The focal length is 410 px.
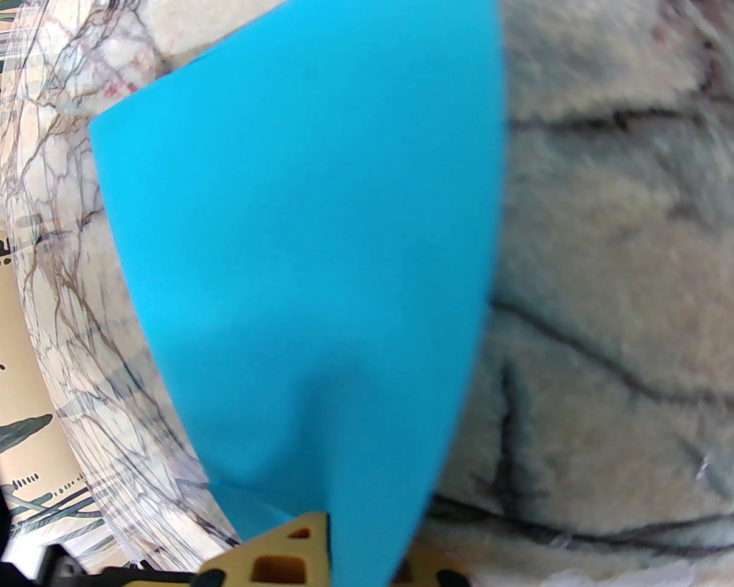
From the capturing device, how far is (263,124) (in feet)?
0.23

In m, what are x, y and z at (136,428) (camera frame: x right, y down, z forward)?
(-0.112, 0.067, 0.169)

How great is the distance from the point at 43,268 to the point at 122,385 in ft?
0.47

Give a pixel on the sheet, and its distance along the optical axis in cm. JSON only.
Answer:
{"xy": [305, 223], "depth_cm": 7.0}

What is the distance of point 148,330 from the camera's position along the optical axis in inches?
4.77

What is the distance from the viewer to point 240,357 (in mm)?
93

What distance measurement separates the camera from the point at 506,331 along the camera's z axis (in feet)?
0.19

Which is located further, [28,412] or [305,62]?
[28,412]

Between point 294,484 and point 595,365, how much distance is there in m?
0.08

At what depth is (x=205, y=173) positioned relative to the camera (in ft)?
0.27

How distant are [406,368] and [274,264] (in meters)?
0.03

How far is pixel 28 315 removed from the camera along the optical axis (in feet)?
1.11

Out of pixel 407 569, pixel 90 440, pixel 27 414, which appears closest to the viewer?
pixel 407 569

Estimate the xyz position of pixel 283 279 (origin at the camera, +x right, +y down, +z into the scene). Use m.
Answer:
(-0.016, -0.003, 0.077)

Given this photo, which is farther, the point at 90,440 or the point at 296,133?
the point at 90,440

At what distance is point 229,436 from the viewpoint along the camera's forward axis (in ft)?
0.35

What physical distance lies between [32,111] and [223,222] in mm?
243

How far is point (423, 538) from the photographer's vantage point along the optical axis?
7.8 cm
